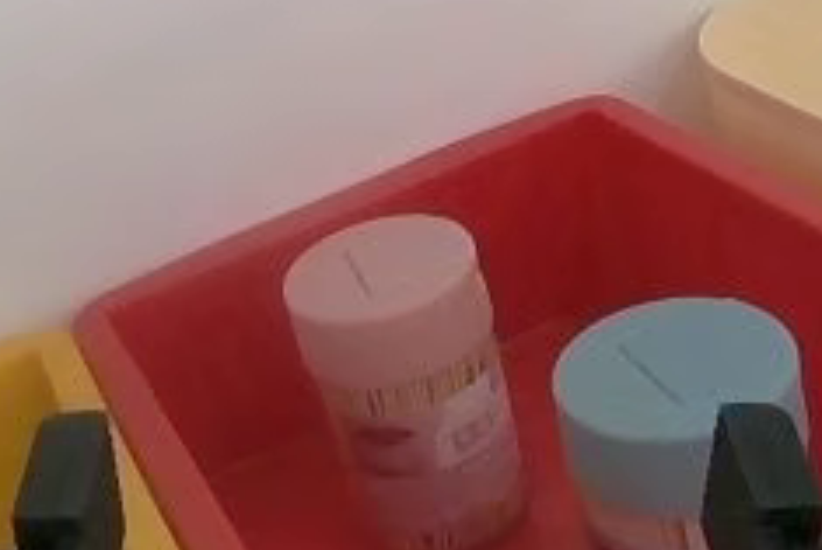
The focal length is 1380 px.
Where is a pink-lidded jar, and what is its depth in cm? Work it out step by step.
Pixel: (390, 306)
Opposite edges: (331, 411), (499, 363)
Size in pixels = √((499 - 331)² + (411 - 363)²) = 175 px
Physical size ≈ 4.6 cm
Depth = focal length × physical size / size in pixels = 1380 × 4.6 / 175 = 36.3 cm
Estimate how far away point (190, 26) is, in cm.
38.5
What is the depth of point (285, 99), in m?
0.406
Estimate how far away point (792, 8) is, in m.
0.485
